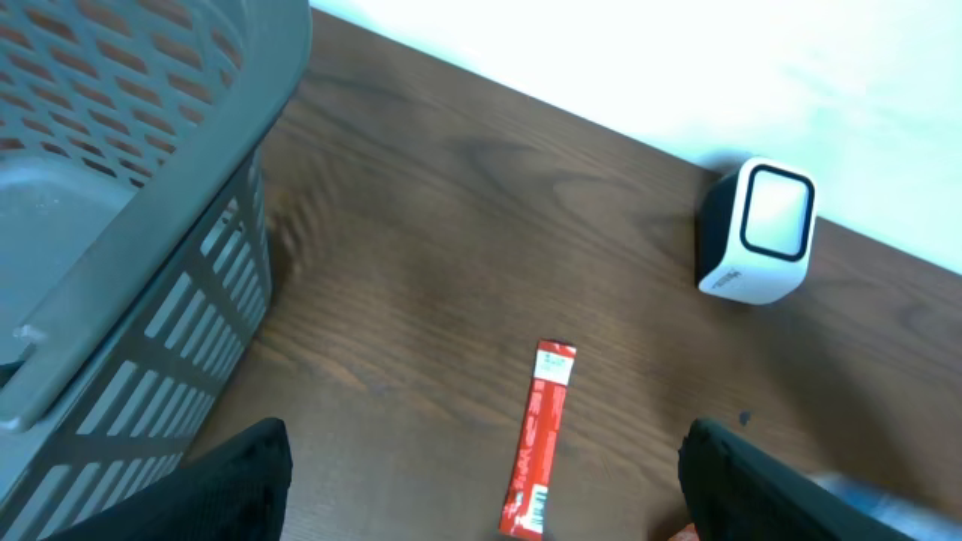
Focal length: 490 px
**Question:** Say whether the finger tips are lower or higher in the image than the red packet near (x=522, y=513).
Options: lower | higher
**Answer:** higher

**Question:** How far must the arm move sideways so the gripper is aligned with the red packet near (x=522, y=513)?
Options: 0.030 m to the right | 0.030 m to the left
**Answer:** 0.030 m to the right

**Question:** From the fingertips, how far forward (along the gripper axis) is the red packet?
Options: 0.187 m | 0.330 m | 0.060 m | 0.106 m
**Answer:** 0.187 m

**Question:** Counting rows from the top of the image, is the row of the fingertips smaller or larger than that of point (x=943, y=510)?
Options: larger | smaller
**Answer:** smaller

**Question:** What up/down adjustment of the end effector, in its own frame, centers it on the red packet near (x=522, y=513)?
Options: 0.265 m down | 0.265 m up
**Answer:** 0.265 m down

